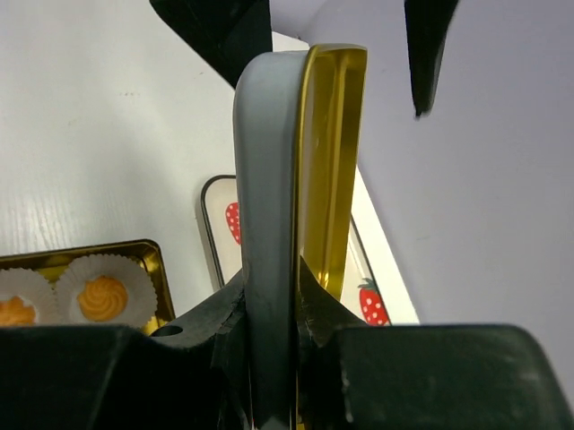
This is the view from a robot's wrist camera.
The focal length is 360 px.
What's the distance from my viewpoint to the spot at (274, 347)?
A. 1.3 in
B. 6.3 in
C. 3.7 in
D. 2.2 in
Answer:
C
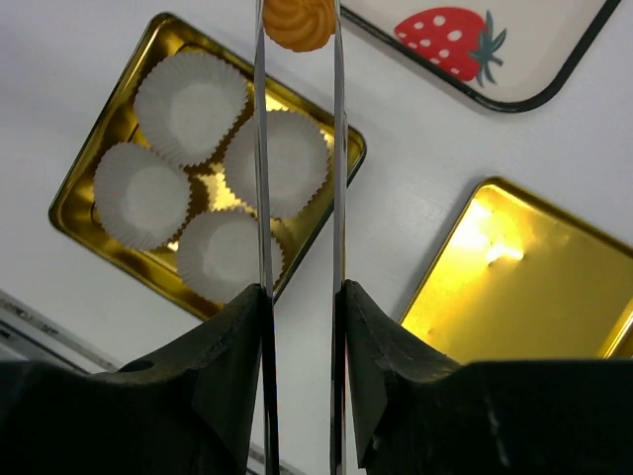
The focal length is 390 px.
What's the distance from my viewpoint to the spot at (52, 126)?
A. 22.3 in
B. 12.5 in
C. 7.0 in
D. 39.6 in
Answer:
B
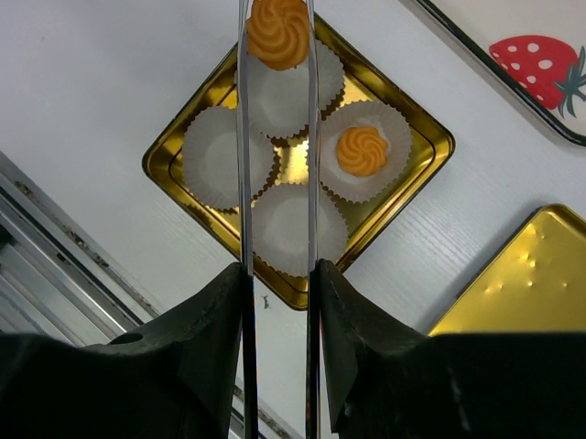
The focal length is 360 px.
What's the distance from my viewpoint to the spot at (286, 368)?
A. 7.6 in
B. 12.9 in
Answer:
B
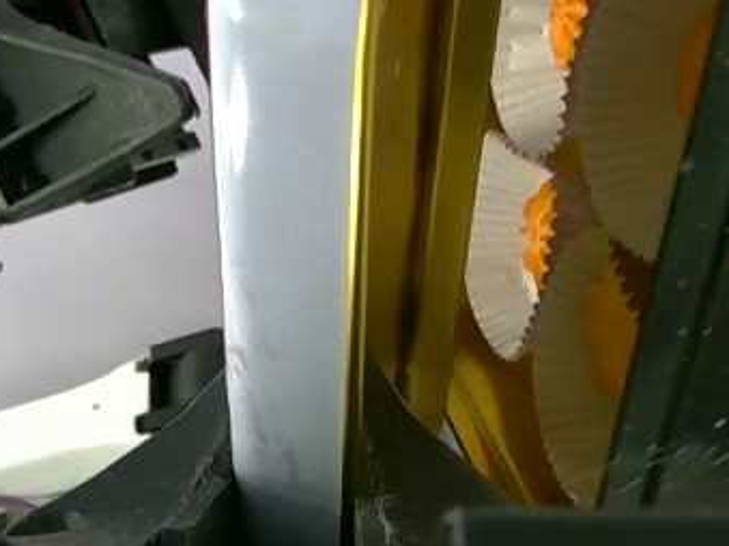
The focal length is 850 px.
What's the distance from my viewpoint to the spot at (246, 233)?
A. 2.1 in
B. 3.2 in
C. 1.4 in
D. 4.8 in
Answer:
B
